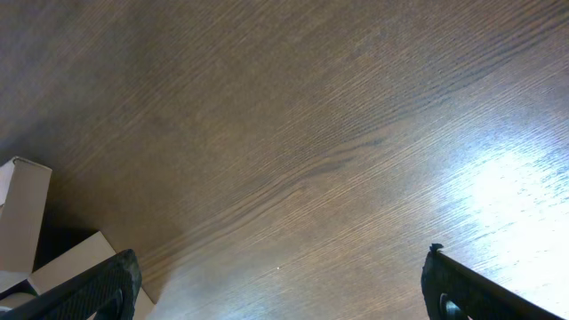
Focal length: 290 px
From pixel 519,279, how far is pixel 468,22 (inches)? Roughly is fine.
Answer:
about 11 inches
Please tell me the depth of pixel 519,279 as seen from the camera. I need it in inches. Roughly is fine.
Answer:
about 13 inches
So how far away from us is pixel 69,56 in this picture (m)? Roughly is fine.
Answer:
about 0.34 meters
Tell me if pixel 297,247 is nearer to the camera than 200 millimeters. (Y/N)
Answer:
N
